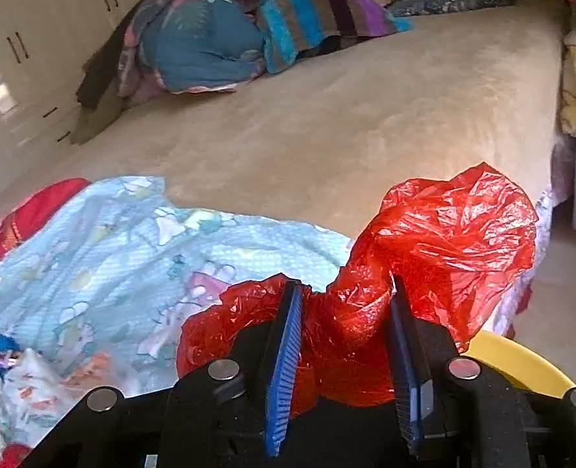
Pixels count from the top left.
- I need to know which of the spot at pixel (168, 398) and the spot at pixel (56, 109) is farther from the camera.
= spot at pixel (56, 109)
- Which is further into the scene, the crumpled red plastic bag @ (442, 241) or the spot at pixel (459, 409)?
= crumpled red plastic bag @ (442, 241)
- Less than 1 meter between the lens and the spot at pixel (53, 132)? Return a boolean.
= False
